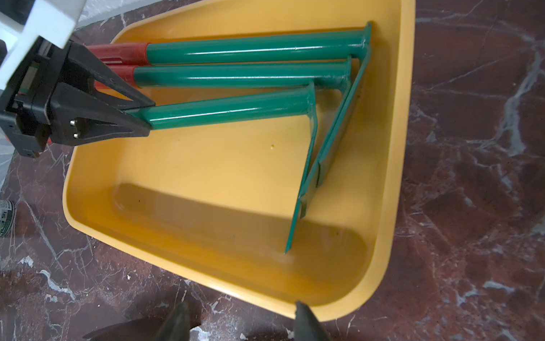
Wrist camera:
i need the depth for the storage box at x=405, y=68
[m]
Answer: 0.162 m
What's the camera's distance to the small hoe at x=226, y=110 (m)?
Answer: 0.224 m
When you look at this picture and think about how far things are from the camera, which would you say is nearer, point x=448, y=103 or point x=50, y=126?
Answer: Point x=50, y=126
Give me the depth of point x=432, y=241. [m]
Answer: 0.204 m
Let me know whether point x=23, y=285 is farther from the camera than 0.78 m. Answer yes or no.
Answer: No
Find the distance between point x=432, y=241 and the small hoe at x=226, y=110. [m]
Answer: 0.194 m
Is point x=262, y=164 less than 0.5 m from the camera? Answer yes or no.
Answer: Yes
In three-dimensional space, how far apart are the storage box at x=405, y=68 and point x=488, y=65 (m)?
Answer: 0.109 m
